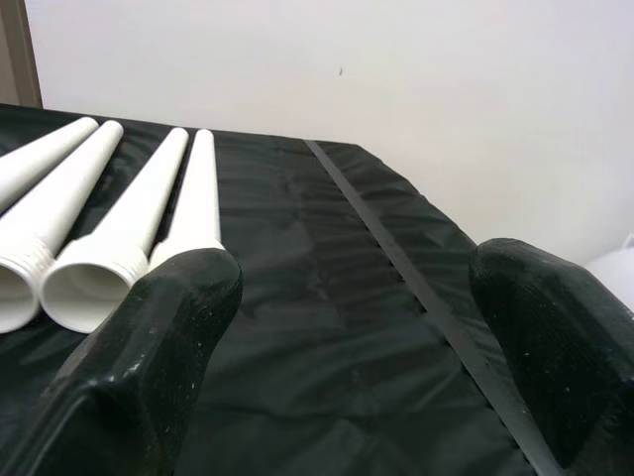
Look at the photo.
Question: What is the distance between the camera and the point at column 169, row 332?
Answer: 2.5 in

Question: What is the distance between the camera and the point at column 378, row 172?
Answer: 19.0 in

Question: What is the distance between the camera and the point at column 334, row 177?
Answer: 17.4 in

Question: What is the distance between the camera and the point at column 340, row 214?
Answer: 13.9 in

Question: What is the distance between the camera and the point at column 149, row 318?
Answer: 2.5 in

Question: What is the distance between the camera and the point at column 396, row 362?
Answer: 7.9 in

